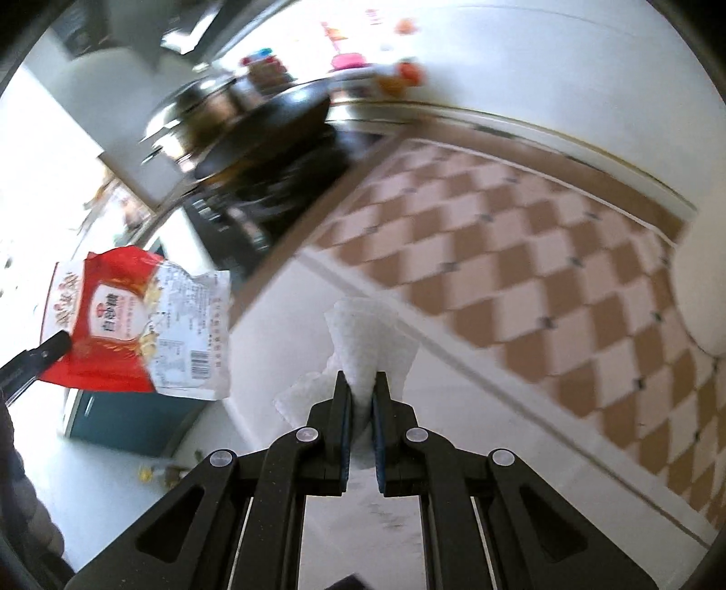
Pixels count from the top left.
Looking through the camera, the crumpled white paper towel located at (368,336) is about 12.3 centimeters away.
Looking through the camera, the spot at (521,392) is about 19.4 centimeters away.
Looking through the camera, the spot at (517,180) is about 28.6 centimeters away.
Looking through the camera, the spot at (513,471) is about 5.5 centimeters away.
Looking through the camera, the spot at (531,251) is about 24.3 centimeters away.
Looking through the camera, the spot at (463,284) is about 25.9 centimeters away.
